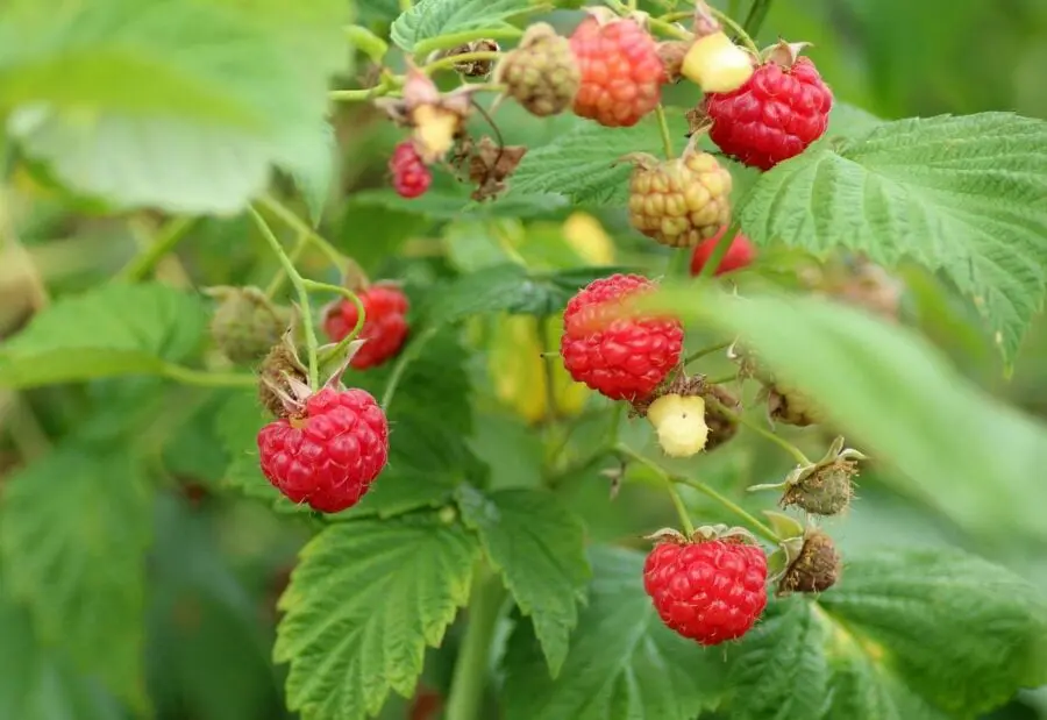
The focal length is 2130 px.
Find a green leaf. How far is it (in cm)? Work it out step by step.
Pixel: (512, 291)
Edges: (433, 303), (626, 270)
Size in pixels = √((626 − 433)² + (303 − 270)²) = 196 px
Real size ≈ 3.3 cm
Depth = focal length × real size / size in pixels = 2130 × 3.3 / 196 = 35.9 cm
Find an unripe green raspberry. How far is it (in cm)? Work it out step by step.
Pixel: (679, 198)
Edges: (629, 202), (729, 194)
Size in pixels = √((729 − 629)² + (202 − 194)²) = 100 px
Real size ≈ 1.4 cm
Depth = focal length × real size / size in pixels = 2130 × 1.4 / 100 = 29.8 cm
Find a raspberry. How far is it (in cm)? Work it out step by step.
Pixel: (327, 449)
Edges: (270, 482), (384, 414)
Size in pixels = √((384 − 270)² + (482 − 414)²) = 133 px
Real size ≈ 1.9 cm
Depth = focal length × real size / size in pixels = 2130 × 1.9 / 133 = 30.4 cm
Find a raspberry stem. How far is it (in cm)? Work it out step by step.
Pixel: (299, 293)
Edges: (253, 205), (318, 386)
Size in pixels = √((318 − 253)² + (386 − 205)²) = 192 px
Real size ≈ 2.9 cm
Depth = focal length × real size / size in pixels = 2130 × 2.9 / 192 = 32.2 cm
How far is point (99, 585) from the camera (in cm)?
43.3
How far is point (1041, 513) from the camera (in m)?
0.215
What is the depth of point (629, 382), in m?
0.305
